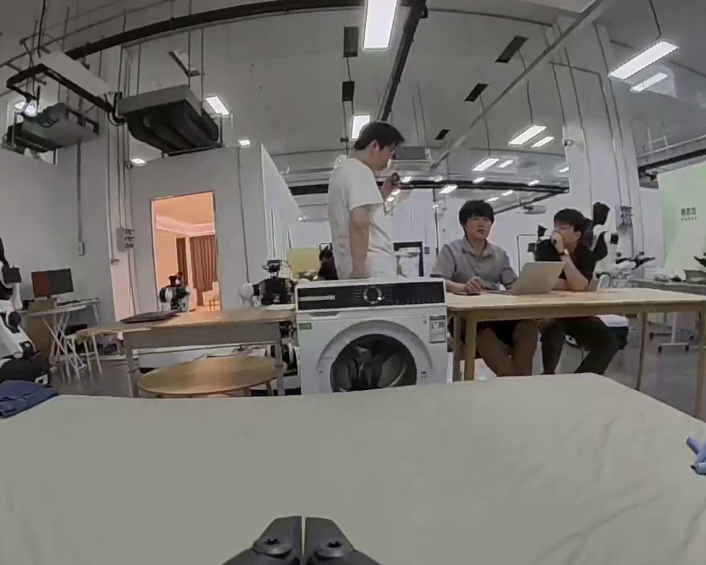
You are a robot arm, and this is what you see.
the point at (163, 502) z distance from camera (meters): 0.5
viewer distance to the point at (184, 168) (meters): 6.2
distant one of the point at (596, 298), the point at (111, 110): point at (111, 110)
